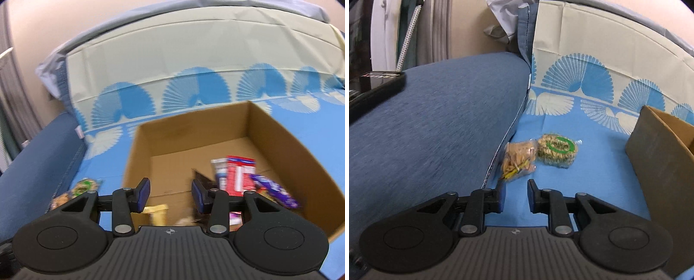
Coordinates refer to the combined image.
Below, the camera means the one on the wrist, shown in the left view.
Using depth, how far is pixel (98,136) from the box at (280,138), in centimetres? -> Roughly 62.6 cm.
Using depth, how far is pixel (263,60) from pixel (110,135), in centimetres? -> Roughly 69.9 cm.
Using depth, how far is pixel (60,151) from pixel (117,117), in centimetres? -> Roughly 26.1 cm.
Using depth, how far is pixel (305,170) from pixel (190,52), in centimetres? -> Roughly 52.8 cm.
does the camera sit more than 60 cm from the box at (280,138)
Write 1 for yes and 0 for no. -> 0
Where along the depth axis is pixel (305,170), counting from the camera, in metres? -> Roughly 0.182 m.
